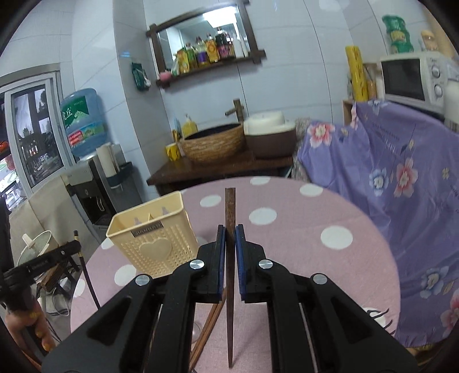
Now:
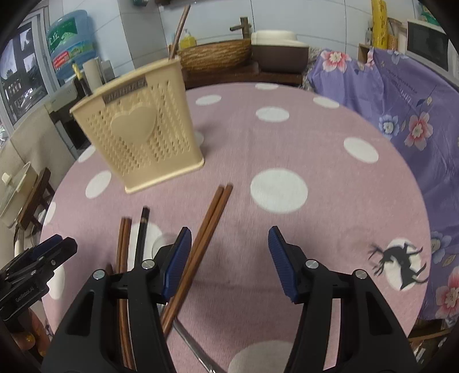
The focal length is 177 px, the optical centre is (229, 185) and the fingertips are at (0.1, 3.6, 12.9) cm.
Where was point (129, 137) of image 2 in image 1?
[153, 256]
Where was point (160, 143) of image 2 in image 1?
[176, 259]
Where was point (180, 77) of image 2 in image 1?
[185, 219]
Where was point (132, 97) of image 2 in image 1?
[153, 233]
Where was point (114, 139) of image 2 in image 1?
[142, 256]
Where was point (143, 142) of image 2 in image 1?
[163, 259]
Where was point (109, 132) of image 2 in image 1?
[138, 253]
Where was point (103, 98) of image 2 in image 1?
[132, 233]
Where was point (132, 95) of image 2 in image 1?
[153, 232]
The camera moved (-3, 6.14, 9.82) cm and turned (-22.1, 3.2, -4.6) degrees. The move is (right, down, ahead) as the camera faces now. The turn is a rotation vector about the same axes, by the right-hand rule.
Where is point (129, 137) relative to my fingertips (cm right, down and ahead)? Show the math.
Match in image 1: (153, 256)
Lens distortion: too large to triangulate
Estimated depth ≈ 18.2 cm
Right of the camera ≈ -12.0 cm
Down from the camera ≈ -5.7 cm
From the fingertips = (right, down, depth) - fingertips = (-12.0, -5.7, 18.2) - (0.1, 3.6, 12.9) = (-12.1, -9.3, 5.3) cm
Between the fingers? no
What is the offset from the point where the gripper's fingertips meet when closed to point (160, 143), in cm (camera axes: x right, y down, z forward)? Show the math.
Match in image 1: (176, 259)
Lens distortion: too large to triangulate
Estimated depth ≈ 20.7 cm
Right of the camera ≈ -8.7 cm
Down from the camera ≈ -5.2 cm
From the fingertips = (right, down, depth) - fingertips = (-8.7, -5.2, 20.7) - (0.1, 3.6, 12.9) = (-8.8, -8.8, 7.8) cm
Between the fingers? no
